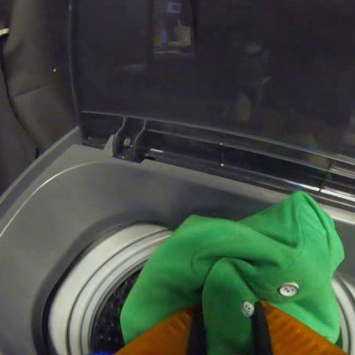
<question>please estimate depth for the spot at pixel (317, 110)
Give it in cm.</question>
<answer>The depth is 15.9 cm.</answer>
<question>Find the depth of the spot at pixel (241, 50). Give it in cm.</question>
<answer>Around 15.1 cm.</answer>
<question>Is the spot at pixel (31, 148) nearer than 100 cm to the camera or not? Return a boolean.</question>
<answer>true</answer>
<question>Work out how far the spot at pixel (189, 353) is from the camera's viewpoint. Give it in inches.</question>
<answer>3.1 in.</answer>
